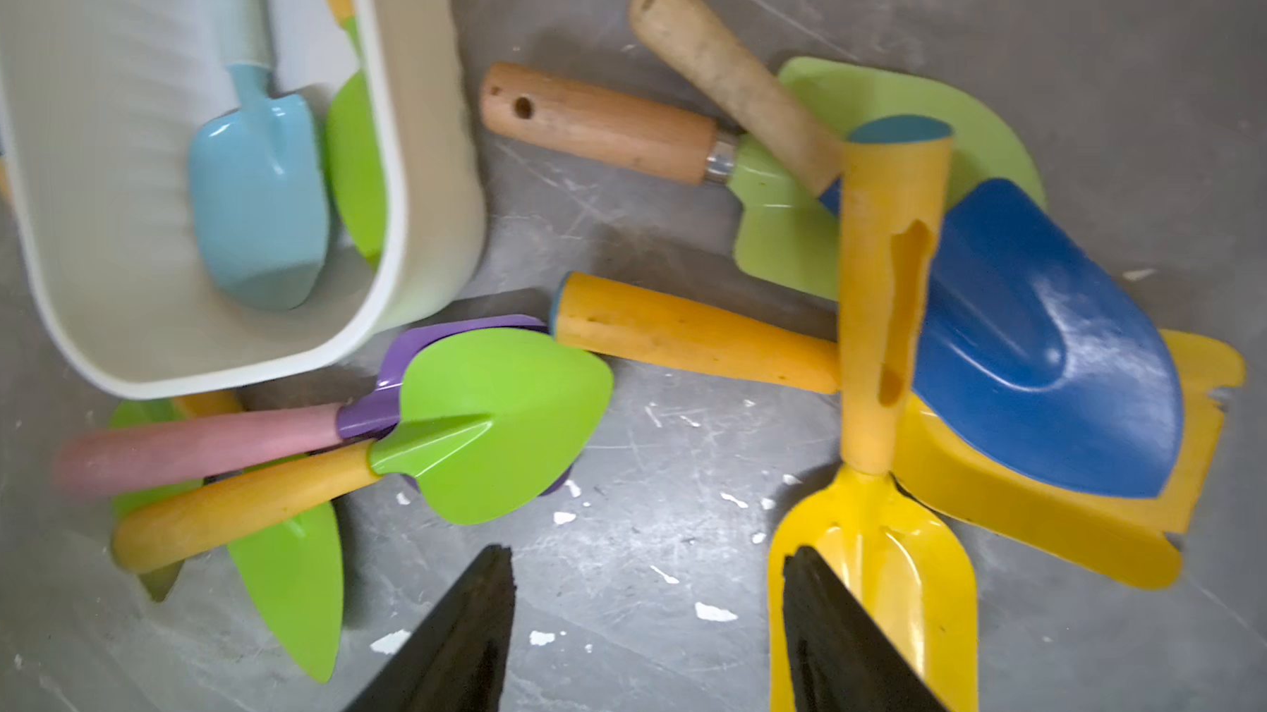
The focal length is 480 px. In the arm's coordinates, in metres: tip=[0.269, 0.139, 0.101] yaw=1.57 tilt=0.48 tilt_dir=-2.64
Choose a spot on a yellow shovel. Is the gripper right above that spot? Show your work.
Yellow shovel: pixel (894, 556)
Going straight down, the gripper lands at: (695, 423)
Gap right in the picture ≈ 0.072 m
Gap up in the picture ≈ -0.039 m
Picture right, in the arm's axes = (cos(yaw), sin(yaw)) = (cos(1.57), sin(1.57)) = (0.001, 1.000)
Picture up, in the arm's axes = (-sin(yaw), cos(yaw)) = (-1.000, 0.001)
Move = gap right × picture right + gap up × picture up = 0.072 × (0.001, 1.000) + (-0.039) × (-1.000, 0.001) = (0.039, 0.072) m
Goal = tip + move = (0.269, 0.139) + (0.039, 0.072) = (0.308, 0.211) m
Length of the move = √(0.039² + 0.072²) = 0.082 m
Lined up (within 0.02 m)? 0.082 ≥ 0.02, so no
